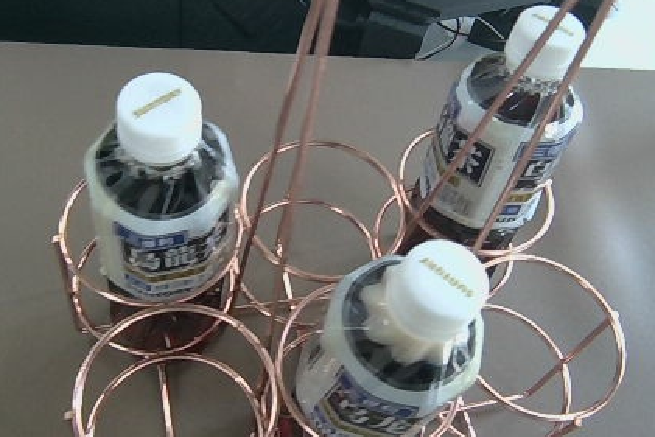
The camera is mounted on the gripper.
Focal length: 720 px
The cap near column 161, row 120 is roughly 0.03 m across.
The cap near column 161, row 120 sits 0.26 m from the camera.
